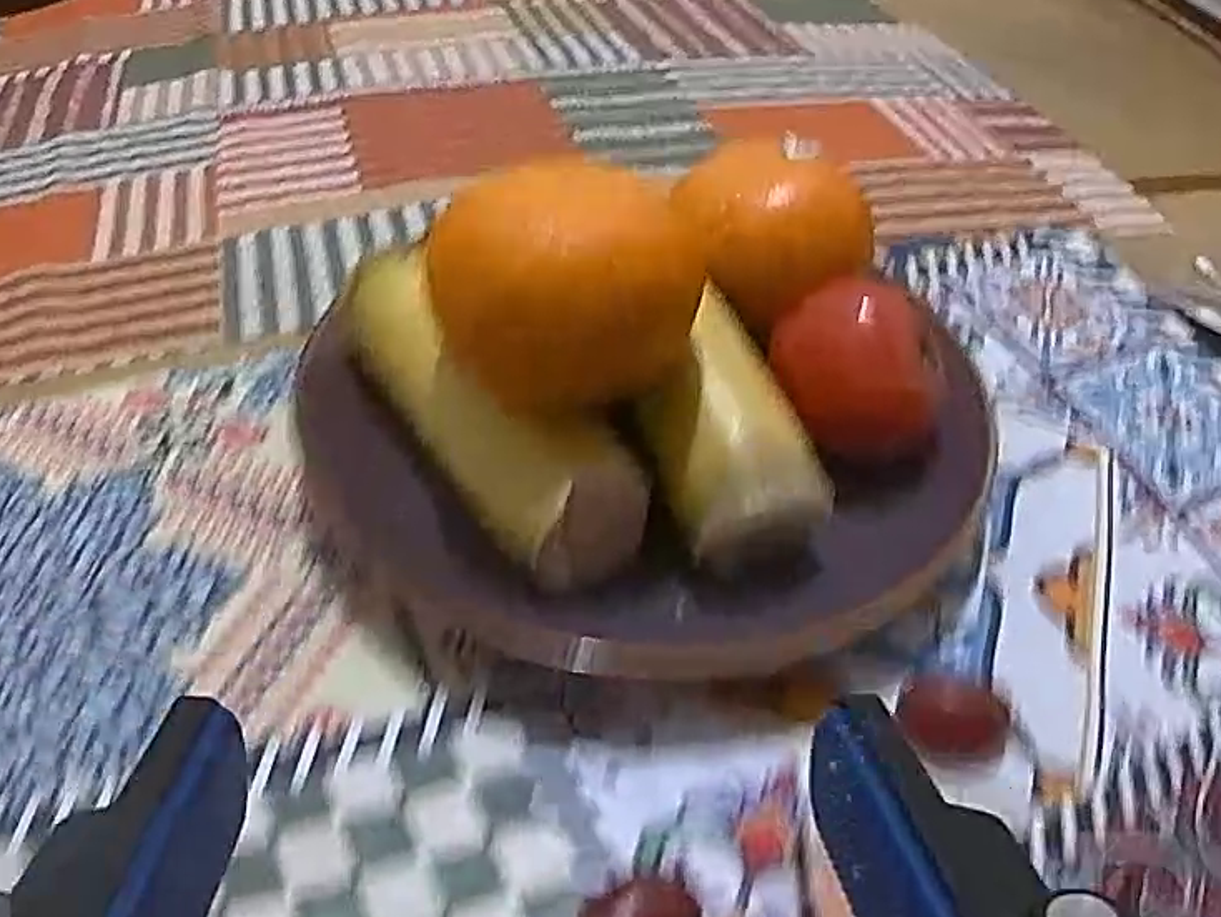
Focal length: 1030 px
Query: Would the centre of the photo get closer to the dark brown plate at 895,530 if the dark brown plate at 895,530 were nudged slightly leftward?
Result: yes
Query: Which side of the frame, left or right, holds the dark brown plate at 895,530?
Result: right
